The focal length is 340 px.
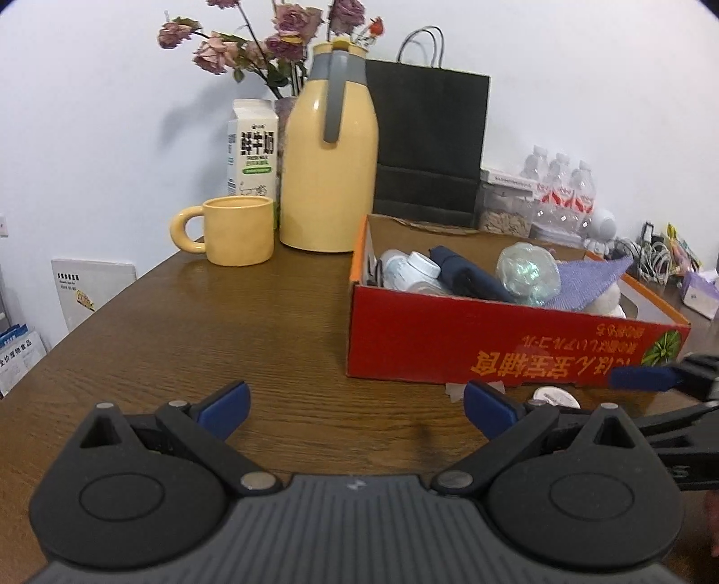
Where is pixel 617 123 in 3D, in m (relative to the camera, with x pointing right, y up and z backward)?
(0.646, 0.439, -0.556)

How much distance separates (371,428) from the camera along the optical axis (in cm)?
19.2

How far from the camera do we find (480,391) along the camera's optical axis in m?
0.124

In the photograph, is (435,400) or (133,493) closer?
(133,493)

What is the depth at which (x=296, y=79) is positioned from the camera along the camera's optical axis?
1.622ft

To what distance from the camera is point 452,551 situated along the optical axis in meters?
0.040

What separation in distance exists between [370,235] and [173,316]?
0.809 ft

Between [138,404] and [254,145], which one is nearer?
[138,404]

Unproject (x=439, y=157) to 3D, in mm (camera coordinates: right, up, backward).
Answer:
(146, 252, -544)

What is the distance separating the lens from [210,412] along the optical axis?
105 millimetres

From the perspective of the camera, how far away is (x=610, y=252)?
0.659 meters

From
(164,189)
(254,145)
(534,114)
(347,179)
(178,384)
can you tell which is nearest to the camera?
(178,384)

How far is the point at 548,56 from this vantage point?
51.5cm

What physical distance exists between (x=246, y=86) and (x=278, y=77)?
0.517ft

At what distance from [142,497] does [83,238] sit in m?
1.080

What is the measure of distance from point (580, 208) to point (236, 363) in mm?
742

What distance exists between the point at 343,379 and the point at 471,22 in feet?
2.462

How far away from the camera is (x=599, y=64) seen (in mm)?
496

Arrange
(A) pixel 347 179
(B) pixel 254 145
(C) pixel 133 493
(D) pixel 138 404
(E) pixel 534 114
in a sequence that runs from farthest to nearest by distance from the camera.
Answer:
(E) pixel 534 114, (B) pixel 254 145, (A) pixel 347 179, (D) pixel 138 404, (C) pixel 133 493

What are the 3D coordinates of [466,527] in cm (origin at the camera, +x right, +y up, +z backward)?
(1.8, -3.8, -4.5)

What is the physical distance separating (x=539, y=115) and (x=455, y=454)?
733 mm

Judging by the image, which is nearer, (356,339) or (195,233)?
(356,339)

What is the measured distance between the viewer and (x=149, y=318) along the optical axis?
277 millimetres
